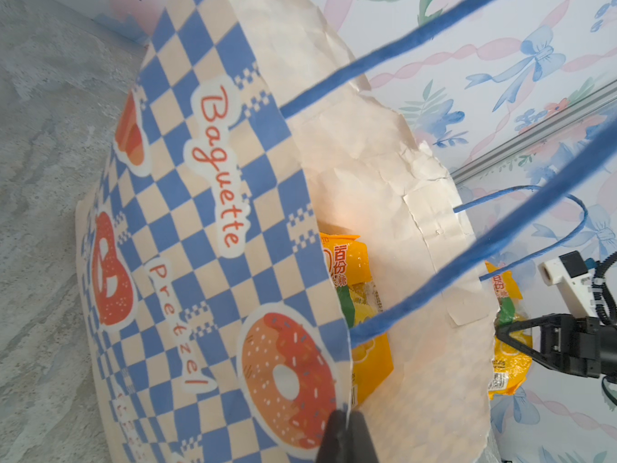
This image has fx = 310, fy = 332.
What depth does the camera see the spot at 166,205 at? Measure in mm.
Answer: Roughly 135 mm from the viewpoint.
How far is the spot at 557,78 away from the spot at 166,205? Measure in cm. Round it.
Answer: Roughly 84 cm in a straight line.
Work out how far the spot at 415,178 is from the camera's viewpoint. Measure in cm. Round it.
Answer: About 27 cm.
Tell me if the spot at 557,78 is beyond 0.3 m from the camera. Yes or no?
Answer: yes
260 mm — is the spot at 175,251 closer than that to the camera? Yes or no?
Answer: yes
